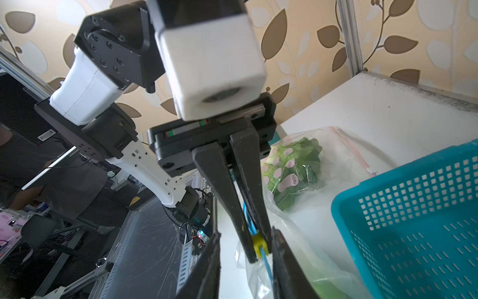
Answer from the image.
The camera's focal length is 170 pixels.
Operator: Are my finger tips less than 800 millimetres off from the teal basket at [405, 218]?
Robot: Yep.
